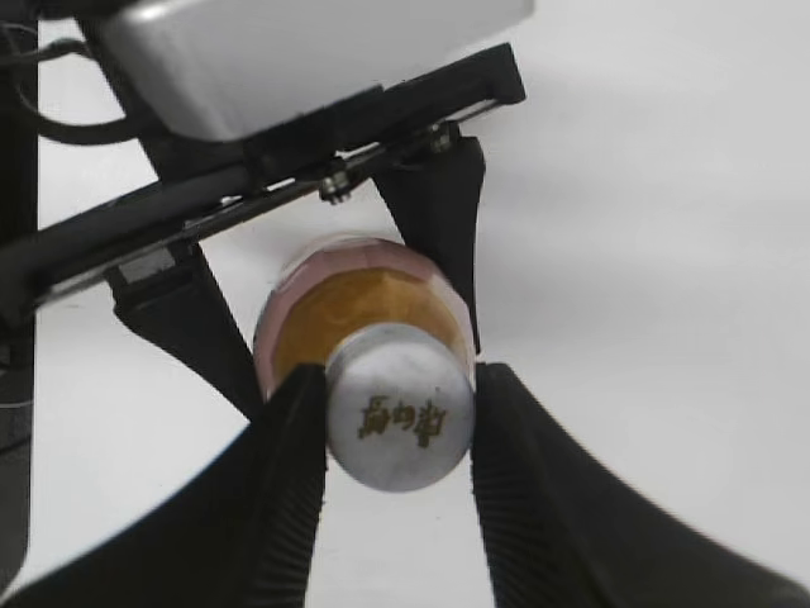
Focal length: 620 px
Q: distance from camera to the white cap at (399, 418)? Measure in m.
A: Roughly 0.111 metres.
